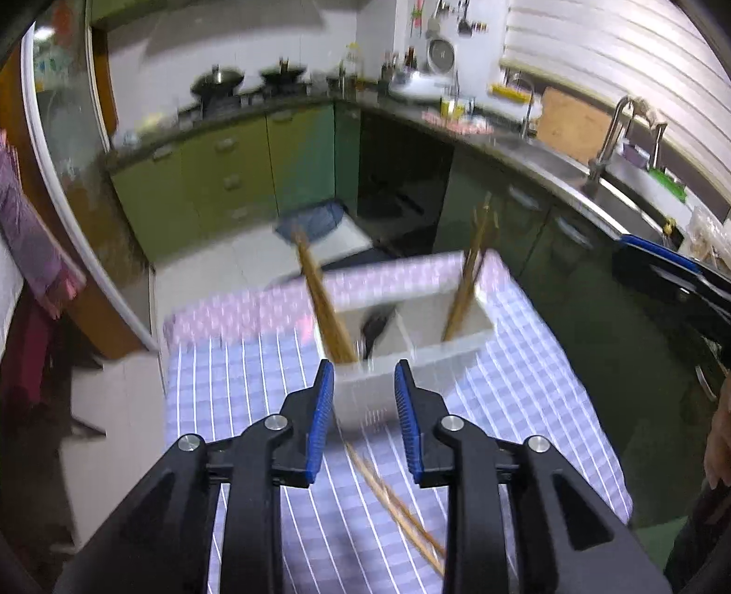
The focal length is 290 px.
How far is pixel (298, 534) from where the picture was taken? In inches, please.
8.8 in

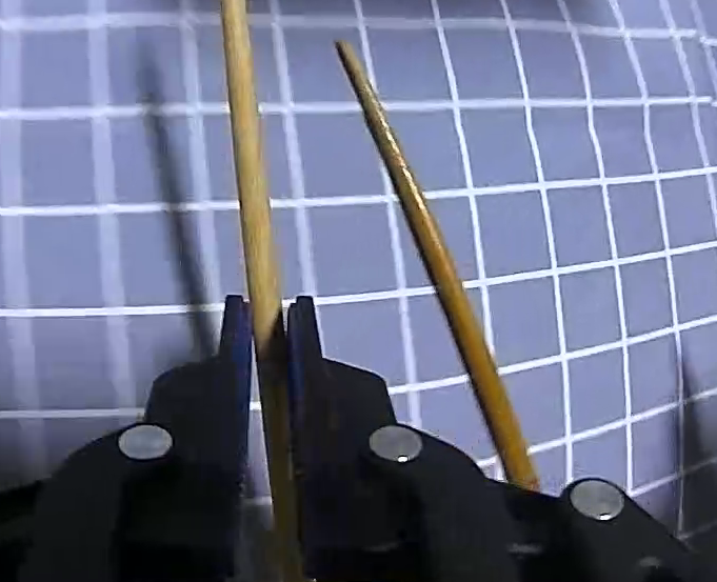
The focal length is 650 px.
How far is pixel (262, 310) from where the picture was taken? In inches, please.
4.9 in

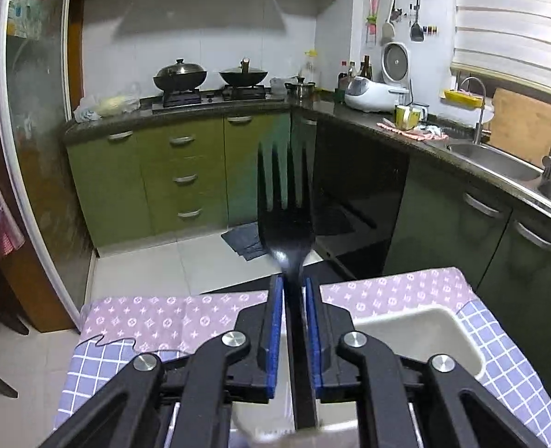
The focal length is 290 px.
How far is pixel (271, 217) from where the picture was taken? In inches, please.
5.2 in

